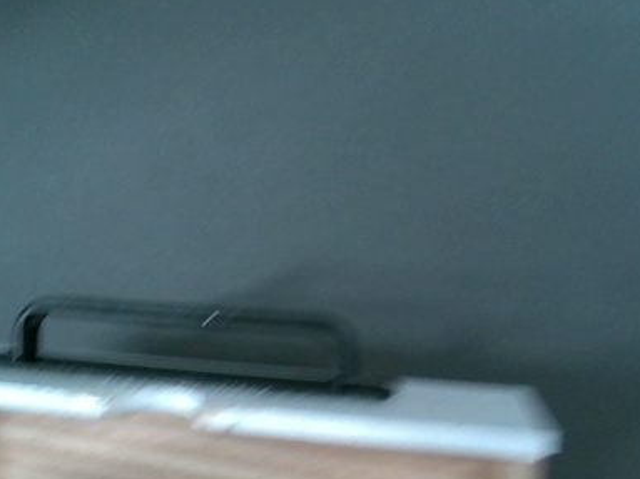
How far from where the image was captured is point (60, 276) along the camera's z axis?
454mm

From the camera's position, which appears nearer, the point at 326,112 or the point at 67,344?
the point at 326,112

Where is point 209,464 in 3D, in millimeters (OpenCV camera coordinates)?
(-58, 119, 332)

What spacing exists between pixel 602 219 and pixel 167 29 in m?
0.299

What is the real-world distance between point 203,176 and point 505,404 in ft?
0.804

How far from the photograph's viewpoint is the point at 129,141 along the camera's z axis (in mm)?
439

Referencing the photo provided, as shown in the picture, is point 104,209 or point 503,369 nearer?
point 503,369

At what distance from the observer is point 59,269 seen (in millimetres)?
454

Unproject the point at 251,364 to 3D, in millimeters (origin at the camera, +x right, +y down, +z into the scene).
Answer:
(-47, 86, 437)

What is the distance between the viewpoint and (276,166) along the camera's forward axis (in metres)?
0.425

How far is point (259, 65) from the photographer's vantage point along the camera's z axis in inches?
16.63

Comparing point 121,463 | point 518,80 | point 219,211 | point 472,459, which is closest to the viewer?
point 472,459

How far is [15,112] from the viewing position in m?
0.450

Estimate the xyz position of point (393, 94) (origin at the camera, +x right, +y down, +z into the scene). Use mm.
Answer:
(46, -89, 411)

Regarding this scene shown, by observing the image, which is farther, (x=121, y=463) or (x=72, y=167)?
(x=72, y=167)

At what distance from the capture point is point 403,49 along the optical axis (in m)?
0.408

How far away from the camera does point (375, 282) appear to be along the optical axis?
0.421m

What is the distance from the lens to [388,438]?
0.819 ft

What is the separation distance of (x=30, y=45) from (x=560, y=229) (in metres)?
0.364

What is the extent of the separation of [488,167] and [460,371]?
13.2 cm

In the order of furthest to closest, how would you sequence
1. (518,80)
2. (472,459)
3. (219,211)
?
1. (219,211)
2. (518,80)
3. (472,459)

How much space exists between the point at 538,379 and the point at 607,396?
0.146 ft

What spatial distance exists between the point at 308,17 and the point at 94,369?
248 mm
